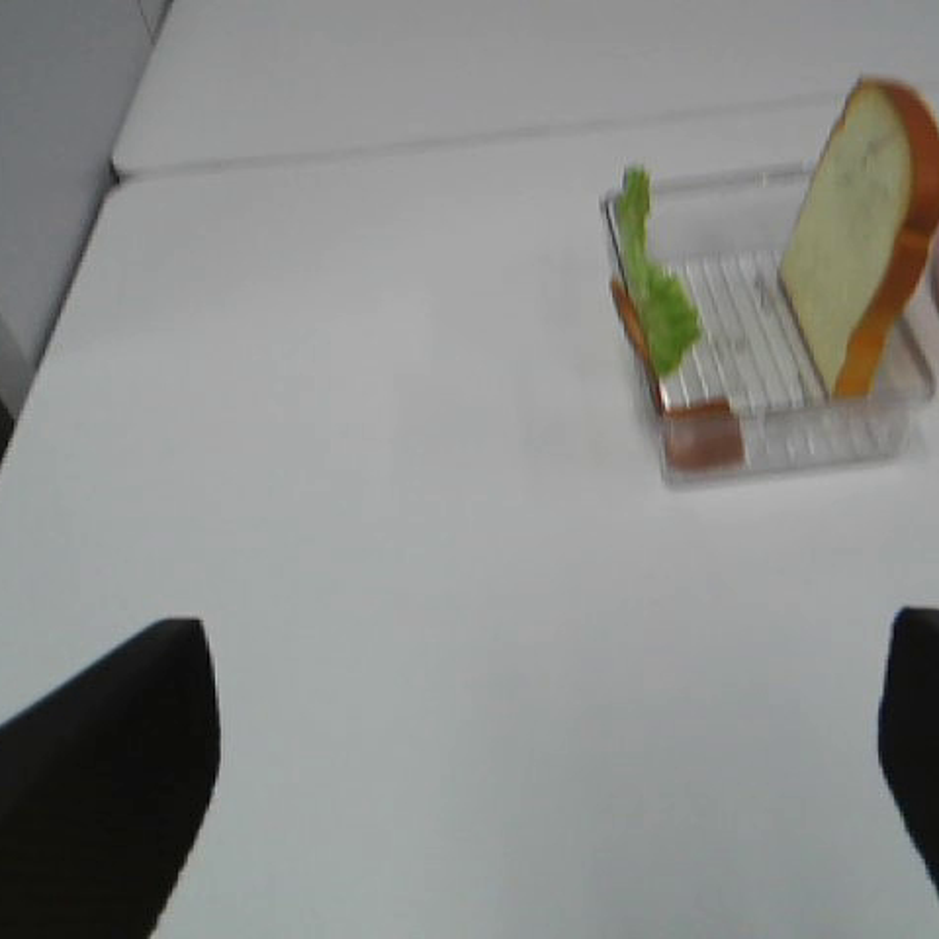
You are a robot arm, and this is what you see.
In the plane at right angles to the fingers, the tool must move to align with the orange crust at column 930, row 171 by 6.9in right and 1.0in up.
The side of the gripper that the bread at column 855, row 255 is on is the right.
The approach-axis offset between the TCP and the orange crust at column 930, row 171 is 13.3in.
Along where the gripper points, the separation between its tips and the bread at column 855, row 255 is 14.8in.
